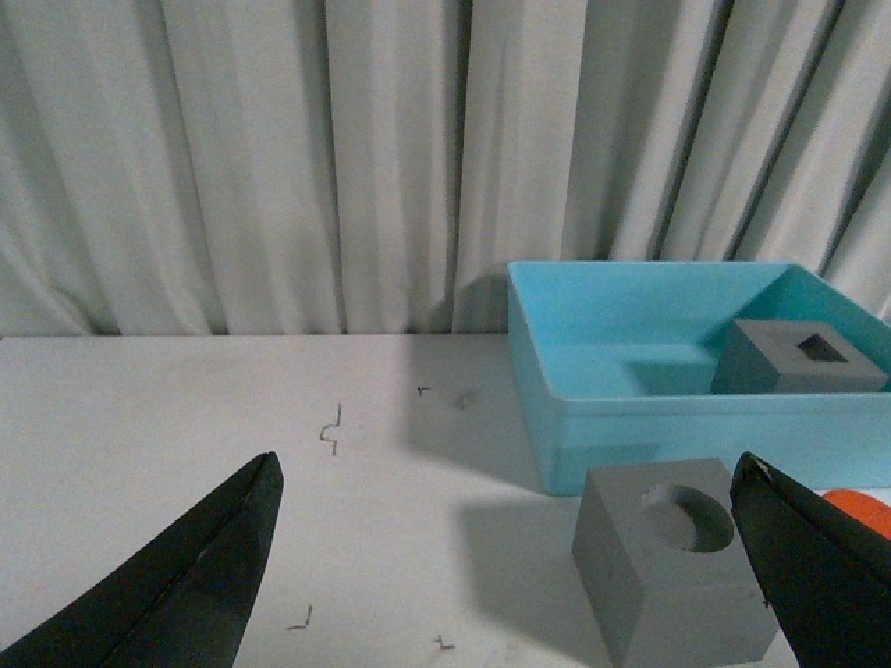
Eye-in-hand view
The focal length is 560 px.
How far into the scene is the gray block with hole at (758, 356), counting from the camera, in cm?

46.9

